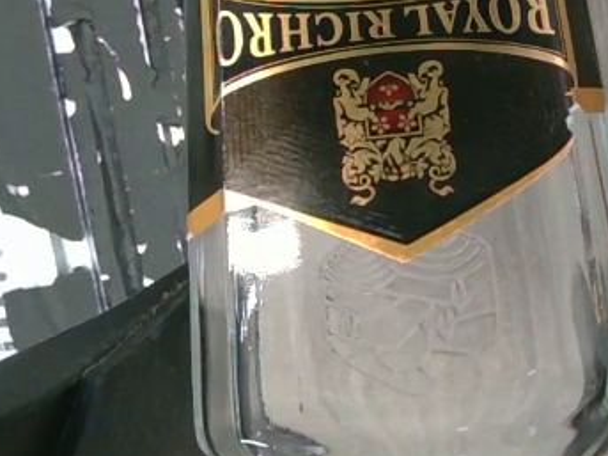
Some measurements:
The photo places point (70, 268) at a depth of 36 cm.
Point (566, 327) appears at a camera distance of 10 cm.
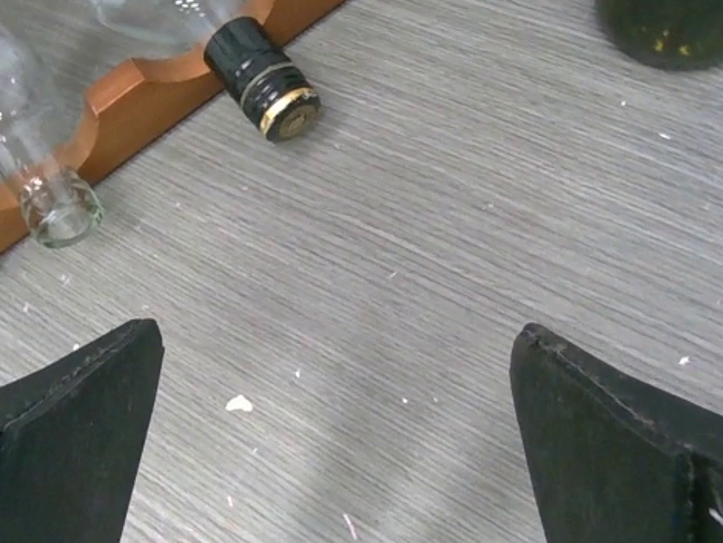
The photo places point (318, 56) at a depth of 31 cm.
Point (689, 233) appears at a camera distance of 26 cm.
